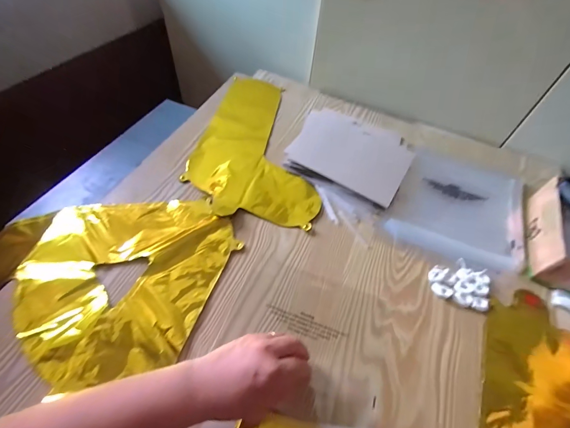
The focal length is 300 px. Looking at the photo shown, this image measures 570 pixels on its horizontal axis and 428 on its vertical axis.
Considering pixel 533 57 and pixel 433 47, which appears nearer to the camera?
pixel 533 57

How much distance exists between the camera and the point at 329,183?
53.5cm

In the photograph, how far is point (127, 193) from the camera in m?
0.498

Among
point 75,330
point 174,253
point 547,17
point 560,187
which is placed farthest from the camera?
point 547,17

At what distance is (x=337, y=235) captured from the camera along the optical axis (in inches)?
18.90

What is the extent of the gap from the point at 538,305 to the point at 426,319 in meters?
0.175

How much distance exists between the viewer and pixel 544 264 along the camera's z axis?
0.436 meters

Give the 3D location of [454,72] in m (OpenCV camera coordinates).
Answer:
(0.382, -0.317, 0.664)

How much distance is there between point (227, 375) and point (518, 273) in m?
0.460

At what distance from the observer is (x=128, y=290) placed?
397mm

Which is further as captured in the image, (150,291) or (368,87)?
(368,87)

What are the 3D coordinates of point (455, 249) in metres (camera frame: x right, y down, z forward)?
(0.275, 0.058, 0.477)

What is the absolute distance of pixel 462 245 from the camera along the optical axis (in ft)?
1.580

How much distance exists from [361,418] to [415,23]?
74.9cm

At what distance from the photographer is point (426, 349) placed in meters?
0.384

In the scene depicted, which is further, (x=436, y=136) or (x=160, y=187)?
(x=436, y=136)

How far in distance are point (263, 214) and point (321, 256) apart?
4.68 inches

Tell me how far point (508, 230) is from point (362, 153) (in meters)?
0.283

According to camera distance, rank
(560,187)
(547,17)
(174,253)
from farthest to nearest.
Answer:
(547,17)
(560,187)
(174,253)

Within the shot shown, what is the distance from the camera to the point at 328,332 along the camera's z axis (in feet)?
1.270

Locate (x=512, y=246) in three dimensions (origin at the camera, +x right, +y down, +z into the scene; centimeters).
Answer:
(37.5, 5.3, 48.6)

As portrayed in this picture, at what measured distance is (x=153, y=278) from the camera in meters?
0.405

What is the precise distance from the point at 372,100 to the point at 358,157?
0.256m
